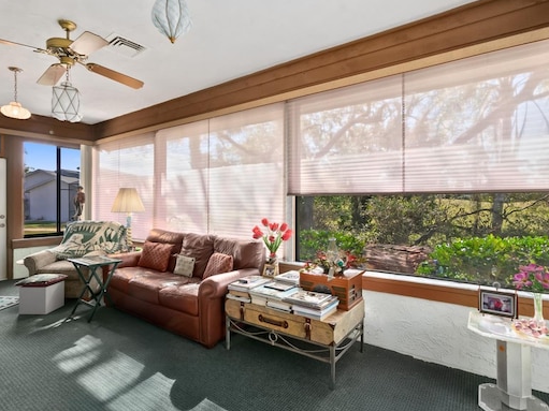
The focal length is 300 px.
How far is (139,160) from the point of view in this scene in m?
5.24

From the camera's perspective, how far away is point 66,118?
2711mm

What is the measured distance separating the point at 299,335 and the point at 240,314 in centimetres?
61

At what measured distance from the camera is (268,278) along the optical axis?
3.03 meters

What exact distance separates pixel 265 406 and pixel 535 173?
2543 mm

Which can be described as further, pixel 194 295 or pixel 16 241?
pixel 16 241

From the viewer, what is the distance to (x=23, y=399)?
6.87ft

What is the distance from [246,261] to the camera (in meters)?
3.40

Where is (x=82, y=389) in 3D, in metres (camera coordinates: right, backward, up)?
(-1.39, -2.22, -1.33)

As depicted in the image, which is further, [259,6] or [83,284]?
[83,284]

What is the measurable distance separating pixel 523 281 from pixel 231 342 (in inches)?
95.5

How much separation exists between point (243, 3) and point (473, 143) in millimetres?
2110

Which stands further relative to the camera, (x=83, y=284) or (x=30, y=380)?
(x=83, y=284)

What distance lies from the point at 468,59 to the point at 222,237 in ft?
9.93

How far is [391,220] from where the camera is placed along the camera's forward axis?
3.00m

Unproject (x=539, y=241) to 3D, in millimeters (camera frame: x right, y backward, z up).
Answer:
(2044, -2357, -280)

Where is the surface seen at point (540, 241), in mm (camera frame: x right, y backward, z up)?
(2050, -2355, -280)

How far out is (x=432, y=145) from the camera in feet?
8.68

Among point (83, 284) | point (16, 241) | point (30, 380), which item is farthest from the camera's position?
point (16, 241)

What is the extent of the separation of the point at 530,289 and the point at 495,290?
0.46 meters

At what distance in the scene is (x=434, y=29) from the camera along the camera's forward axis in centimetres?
245

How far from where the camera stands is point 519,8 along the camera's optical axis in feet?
7.03

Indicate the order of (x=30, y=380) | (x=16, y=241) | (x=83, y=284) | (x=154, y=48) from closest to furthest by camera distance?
1. (x=30, y=380)
2. (x=154, y=48)
3. (x=83, y=284)
4. (x=16, y=241)
